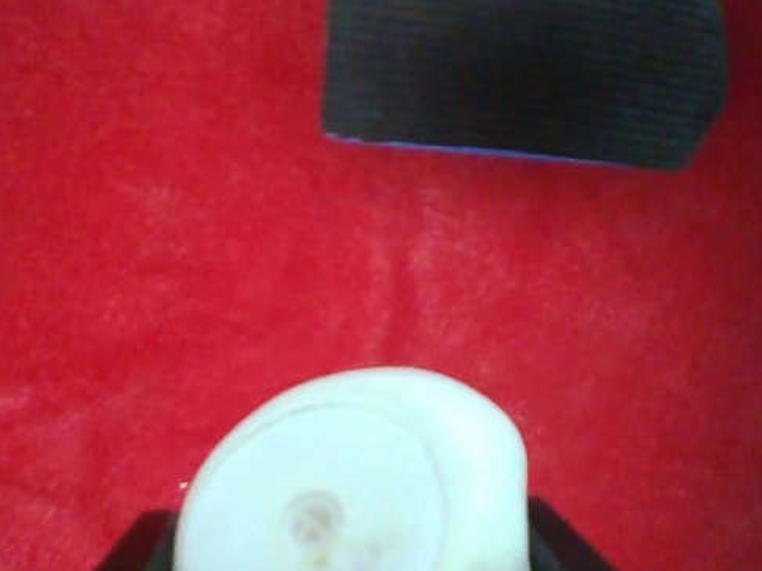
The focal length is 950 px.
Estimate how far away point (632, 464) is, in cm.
31.5
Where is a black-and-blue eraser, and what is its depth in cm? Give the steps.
Position in the image: (528, 55)
Edges: (327, 35), (727, 72)
Apparent size = √((727 − 327)² + (72 − 35)²) = 402 px
Physical size ≈ 12.0 cm
Depth = focal length × physical size ÷ apparent size = 950 × 12.0 ÷ 402 = 28.4 cm
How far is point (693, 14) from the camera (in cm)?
28.1
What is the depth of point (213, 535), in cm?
10.3
